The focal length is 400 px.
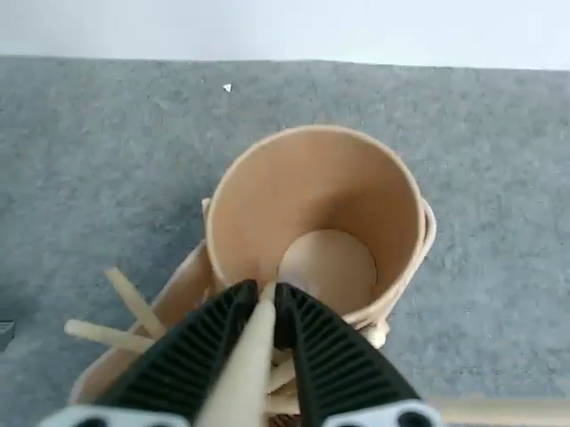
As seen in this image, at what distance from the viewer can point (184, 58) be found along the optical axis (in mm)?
465

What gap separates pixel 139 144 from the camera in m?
0.403

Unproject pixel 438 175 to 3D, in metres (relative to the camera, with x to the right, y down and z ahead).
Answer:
(0.130, -0.035, 0.363)

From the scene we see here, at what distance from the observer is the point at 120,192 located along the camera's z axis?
373 millimetres

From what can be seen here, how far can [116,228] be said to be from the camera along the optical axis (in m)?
0.354

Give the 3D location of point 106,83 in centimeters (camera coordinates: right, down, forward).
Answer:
(-21.1, -14.8, 45.3)

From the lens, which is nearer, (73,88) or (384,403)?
(384,403)

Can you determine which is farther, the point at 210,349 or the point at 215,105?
the point at 215,105

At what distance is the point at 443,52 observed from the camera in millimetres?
420

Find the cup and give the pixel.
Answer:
[325,261]

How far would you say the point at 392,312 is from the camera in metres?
0.301

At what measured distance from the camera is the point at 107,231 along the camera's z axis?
352 millimetres

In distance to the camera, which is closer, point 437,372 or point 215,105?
point 437,372

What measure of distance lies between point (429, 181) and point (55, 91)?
41.5cm

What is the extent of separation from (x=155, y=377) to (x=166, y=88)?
414mm

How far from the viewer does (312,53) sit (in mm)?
442

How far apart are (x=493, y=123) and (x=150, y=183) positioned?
13.13 inches

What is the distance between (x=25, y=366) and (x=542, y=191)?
43.8 centimetres
